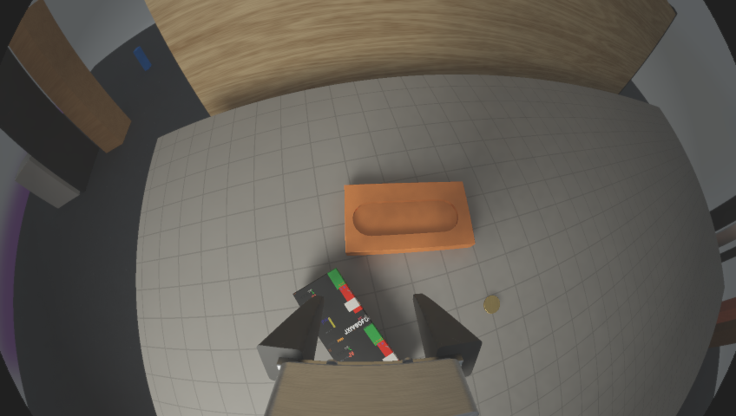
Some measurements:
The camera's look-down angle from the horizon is 67°.
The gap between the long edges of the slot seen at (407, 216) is 33 millimetres.
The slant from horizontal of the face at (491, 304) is 0°.
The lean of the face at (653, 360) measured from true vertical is 90°.
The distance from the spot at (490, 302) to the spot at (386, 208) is 137 millimetres.
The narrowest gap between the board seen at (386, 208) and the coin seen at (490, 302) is 53 millimetres.
